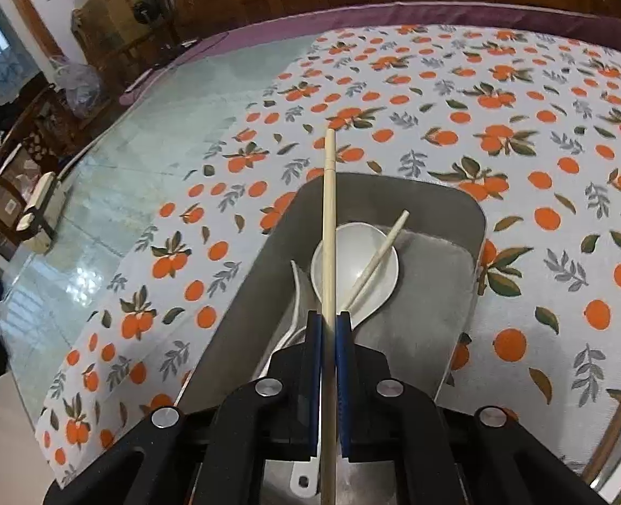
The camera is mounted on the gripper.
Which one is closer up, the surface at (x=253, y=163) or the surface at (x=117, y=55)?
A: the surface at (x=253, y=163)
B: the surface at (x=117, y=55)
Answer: A
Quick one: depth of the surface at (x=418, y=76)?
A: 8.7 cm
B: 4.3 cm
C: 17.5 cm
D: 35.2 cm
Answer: D
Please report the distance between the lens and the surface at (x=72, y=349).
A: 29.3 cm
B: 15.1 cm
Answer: A
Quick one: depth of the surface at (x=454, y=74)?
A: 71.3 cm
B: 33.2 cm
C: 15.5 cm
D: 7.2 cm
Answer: B
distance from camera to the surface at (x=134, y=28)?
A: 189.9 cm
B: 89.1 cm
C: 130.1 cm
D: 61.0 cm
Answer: C
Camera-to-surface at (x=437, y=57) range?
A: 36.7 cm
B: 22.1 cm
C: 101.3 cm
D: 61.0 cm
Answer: A
